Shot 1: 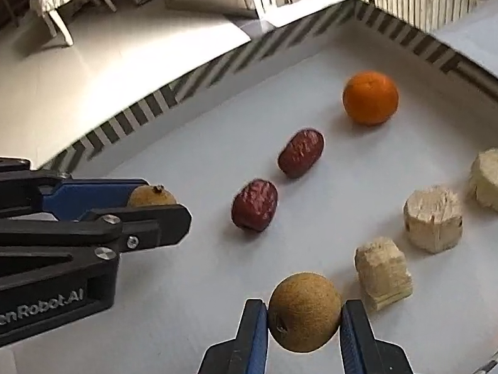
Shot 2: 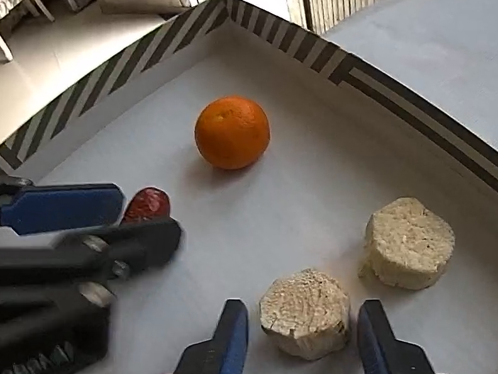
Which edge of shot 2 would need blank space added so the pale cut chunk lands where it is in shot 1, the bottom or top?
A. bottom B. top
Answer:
A. bottom
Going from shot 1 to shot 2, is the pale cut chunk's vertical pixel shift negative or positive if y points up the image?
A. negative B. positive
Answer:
A. negative
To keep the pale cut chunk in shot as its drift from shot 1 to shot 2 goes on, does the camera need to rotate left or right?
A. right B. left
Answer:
B. left
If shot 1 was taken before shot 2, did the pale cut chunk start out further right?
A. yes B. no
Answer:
A. yes
